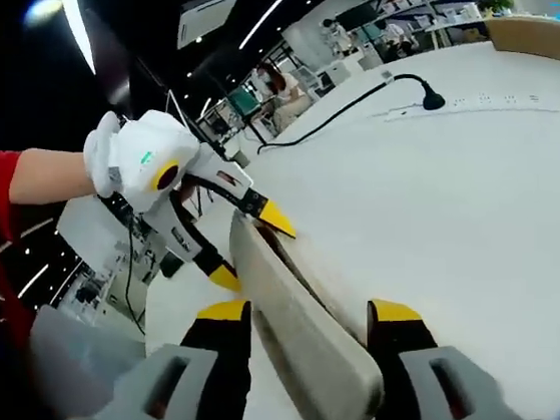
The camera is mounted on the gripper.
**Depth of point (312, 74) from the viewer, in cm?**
Around 321.8 centimetres

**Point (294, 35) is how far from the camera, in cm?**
Around 423.2 centimetres

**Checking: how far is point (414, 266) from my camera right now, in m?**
Around 0.124 metres

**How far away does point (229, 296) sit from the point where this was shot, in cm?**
Around 24.1 centimetres

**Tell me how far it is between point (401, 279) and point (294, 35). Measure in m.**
Around 6.228 metres

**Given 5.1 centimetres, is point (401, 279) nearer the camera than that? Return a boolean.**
False

